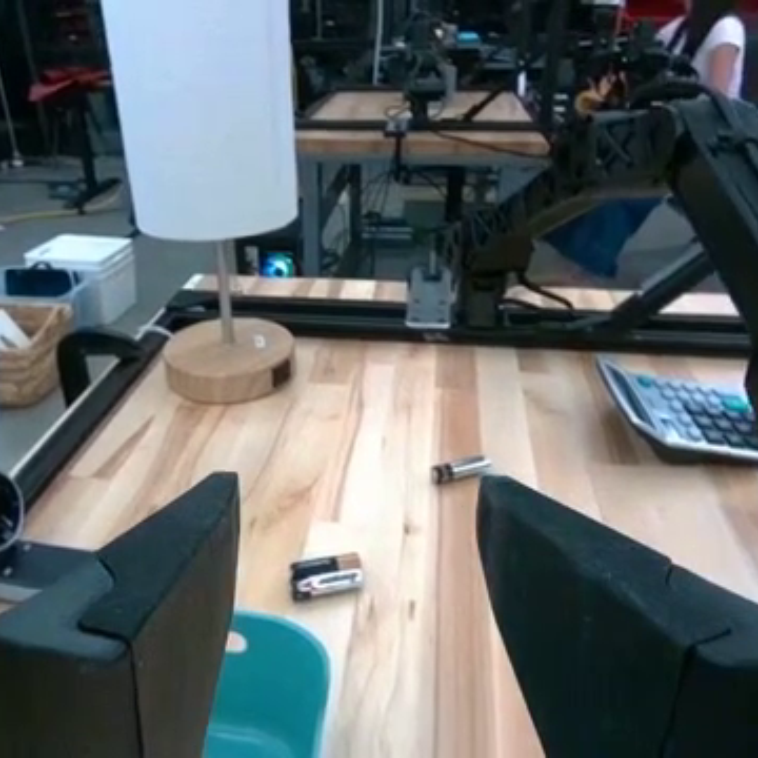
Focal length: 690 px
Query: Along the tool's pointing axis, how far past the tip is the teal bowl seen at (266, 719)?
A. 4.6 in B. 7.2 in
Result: B
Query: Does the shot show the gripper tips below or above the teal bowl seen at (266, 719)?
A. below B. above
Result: B
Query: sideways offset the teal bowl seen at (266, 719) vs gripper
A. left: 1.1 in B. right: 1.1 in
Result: A
